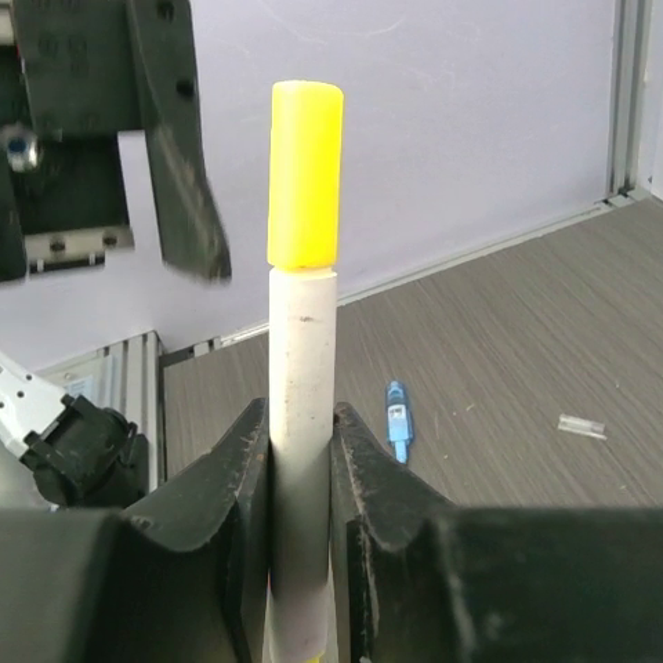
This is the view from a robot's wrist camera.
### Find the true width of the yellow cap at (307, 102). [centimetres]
1 centimetre

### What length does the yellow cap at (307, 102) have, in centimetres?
3 centimetres

